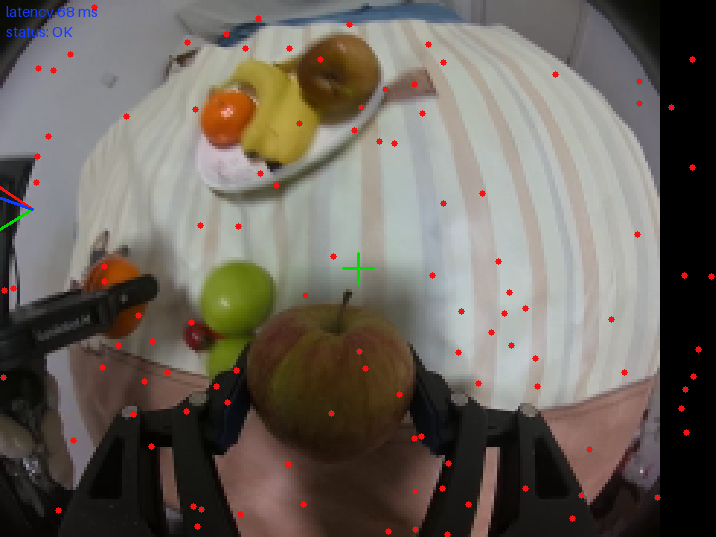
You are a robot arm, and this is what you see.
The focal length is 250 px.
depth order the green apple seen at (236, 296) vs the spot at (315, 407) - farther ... The green apple seen at (236, 296).
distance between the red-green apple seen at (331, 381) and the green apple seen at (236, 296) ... 10.4 cm.
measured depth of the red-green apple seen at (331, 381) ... 6.8 cm.
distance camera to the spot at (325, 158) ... 17.0 cm.
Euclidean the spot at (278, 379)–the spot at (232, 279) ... 10.1 cm.
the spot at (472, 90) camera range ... 12.8 cm.
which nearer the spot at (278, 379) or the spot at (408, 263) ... The spot at (278, 379).
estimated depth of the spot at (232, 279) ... 15.5 cm.
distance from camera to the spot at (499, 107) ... 11.7 cm.
